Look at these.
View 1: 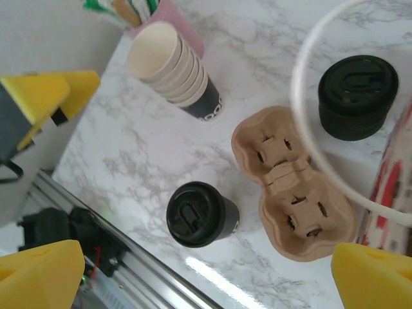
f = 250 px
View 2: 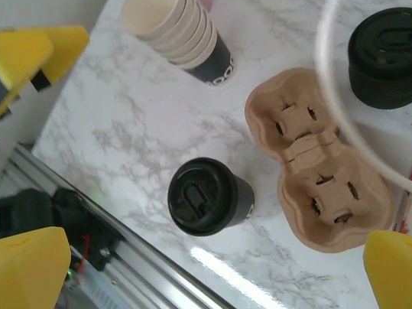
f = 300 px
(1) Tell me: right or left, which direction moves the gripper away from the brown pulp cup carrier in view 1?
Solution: left
